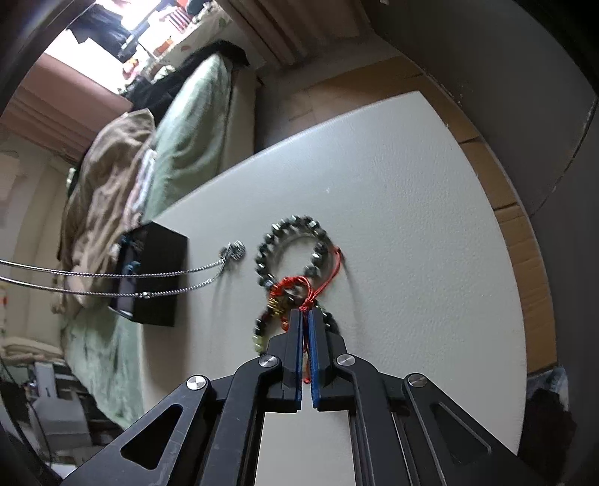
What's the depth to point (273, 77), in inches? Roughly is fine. About 45 inches.
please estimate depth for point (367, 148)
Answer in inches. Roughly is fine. About 7 inches.
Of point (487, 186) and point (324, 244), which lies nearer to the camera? Point (324, 244).
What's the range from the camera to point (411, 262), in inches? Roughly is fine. About 5 inches.
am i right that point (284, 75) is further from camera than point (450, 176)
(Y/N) Y.
